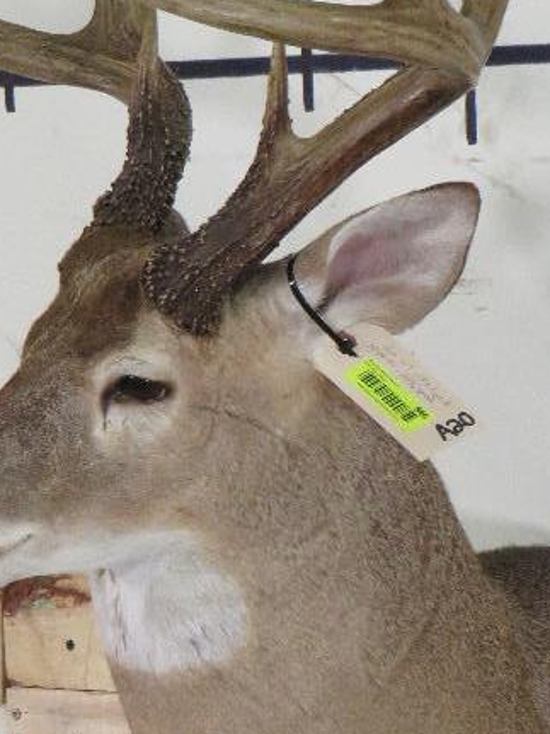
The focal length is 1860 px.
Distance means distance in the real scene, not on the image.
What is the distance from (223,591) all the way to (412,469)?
234 mm

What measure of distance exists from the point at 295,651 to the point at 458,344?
690 mm

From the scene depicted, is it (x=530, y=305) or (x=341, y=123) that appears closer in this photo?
(x=341, y=123)

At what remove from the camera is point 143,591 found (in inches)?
70.1

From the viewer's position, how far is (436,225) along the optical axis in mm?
1788

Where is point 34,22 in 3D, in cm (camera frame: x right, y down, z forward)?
(-33, -47, 253)

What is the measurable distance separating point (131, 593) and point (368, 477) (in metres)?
0.25

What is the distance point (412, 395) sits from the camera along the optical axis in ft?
5.75

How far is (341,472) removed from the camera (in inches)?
70.4

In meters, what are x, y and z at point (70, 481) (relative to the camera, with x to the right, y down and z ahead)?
(-0.19, 0.11, 1.71)

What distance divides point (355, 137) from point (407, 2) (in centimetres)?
14

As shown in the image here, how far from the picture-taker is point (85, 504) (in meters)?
1.71

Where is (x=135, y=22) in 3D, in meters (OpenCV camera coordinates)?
(-0.15, -0.38, 2.06)

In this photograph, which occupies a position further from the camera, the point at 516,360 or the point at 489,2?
the point at 516,360

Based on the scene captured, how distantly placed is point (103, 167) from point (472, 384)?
0.58 m

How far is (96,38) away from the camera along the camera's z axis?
205cm

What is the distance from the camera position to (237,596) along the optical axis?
1.75 metres

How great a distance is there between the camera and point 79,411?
5.68 ft

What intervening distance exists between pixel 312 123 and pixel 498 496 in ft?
1.73

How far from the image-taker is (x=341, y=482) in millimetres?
1785
